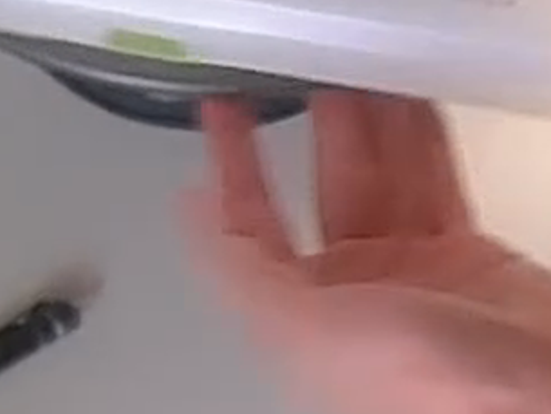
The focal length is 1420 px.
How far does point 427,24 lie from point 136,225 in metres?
0.172

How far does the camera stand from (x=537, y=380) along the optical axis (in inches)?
13.51

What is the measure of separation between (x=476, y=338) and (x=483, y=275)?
6.0cm

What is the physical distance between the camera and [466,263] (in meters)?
0.411

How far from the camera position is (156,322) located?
1.770ft

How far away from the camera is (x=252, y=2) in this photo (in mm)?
424

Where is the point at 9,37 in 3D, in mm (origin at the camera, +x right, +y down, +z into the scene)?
(-82, -53, 434)

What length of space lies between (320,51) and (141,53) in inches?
2.16

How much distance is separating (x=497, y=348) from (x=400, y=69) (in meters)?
0.111

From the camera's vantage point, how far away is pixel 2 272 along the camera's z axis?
536 mm

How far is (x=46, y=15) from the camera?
17.13 inches

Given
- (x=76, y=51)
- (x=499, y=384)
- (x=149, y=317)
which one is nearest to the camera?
(x=499, y=384)

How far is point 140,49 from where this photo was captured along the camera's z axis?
0.434 m

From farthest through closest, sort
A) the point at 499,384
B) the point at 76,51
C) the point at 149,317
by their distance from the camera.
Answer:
the point at 149,317 > the point at 76,51 > the point at 499,384

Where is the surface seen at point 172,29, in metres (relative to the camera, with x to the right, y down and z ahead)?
(-0.032, -0.055, 0.435)

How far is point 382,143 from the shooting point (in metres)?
0.432

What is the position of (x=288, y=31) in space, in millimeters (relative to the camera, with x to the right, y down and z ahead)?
(4, -53, 430)

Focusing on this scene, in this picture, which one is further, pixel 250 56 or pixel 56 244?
pixel 56 244

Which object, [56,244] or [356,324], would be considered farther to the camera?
[56,244]

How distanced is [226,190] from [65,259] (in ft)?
0.474

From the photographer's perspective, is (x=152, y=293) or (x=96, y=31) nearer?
(x=96, y=31)

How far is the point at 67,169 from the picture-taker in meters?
0.557

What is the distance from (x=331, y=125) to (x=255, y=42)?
34 millimetres
